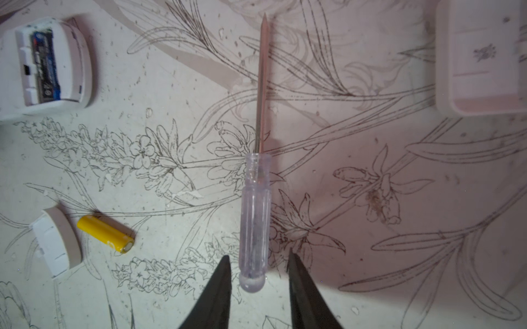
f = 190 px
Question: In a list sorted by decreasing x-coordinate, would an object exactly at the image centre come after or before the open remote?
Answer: before

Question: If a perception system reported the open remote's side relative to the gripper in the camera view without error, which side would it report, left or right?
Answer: left

